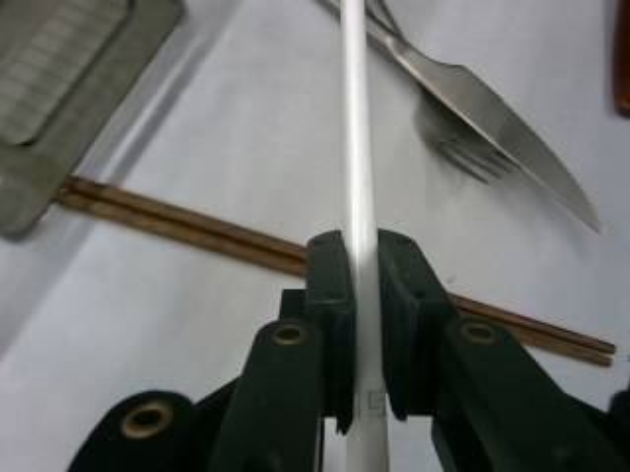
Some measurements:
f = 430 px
estimated 3D distance, the thin white chopstick at (x=355, y=118) to the knife at (x=487, y=109) (inches): 3
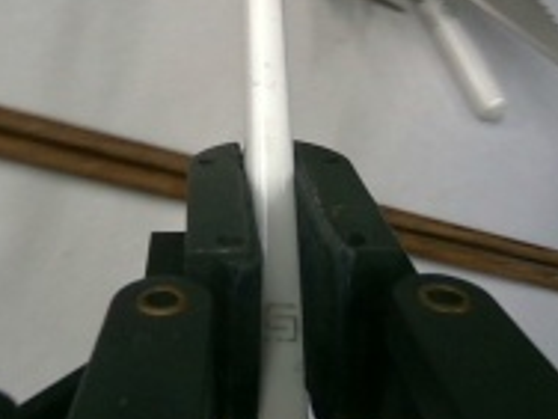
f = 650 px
estimated 3D distance, point (x=206, y=372) to point (x=143, y=170) (inches): 5
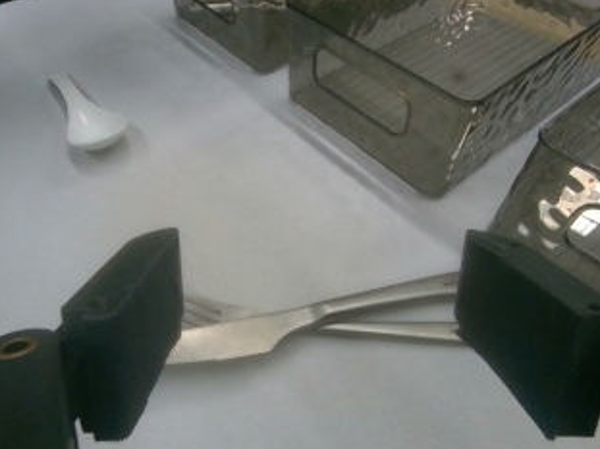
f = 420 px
estimated 3D distance, point (x=384, y=336) to the fork at (x=211, y=311) (inches): 4
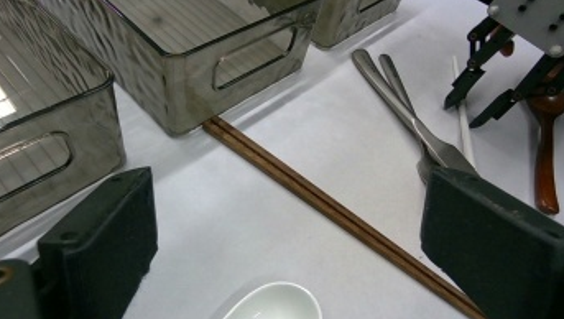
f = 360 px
estimated 3D distance, point (x=370, y=58) to point (x=183, y=198) (inches): 9
